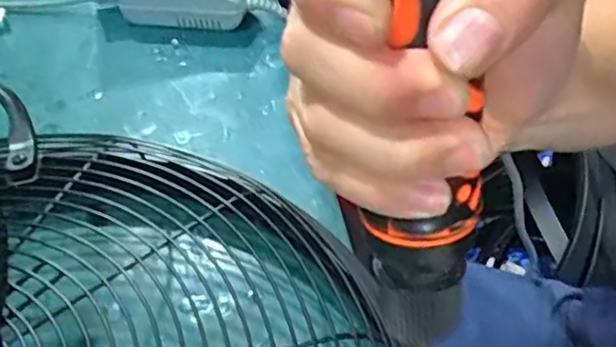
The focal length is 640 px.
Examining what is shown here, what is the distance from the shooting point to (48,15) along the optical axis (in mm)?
644

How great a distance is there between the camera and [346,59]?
16.6 cm

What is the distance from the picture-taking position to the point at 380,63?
163 mm

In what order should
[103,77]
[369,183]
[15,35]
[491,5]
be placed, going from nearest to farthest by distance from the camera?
[491,5], [369,183], [103,77], [15,35]

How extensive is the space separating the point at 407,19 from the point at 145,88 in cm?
41.0

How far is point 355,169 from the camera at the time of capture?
0.185m

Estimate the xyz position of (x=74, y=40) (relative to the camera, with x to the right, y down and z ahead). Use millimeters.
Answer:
(-225, -128, 614)

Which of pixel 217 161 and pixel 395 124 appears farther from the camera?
pixel 217 161

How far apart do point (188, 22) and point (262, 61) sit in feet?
0.332

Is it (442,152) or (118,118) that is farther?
(118,118)

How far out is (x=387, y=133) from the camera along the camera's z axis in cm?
17.3

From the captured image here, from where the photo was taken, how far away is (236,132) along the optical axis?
48.7 centimetres

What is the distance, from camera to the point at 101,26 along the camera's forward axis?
0.625m

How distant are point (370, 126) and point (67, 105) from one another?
17.08 inches

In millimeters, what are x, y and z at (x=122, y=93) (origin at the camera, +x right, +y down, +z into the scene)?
(-156, -67, 537)

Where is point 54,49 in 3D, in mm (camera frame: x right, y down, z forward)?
(-239, -117, 602)

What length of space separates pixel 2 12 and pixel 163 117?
26.4 cm

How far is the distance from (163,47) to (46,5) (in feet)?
0.543

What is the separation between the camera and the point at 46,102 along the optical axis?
545 millimetres

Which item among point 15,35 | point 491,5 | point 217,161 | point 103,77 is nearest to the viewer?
point 491,5

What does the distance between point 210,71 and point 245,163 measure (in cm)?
12.8

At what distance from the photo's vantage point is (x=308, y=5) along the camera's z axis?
16.3 centimetres

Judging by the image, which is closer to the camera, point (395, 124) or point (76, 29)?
point (395, 124)
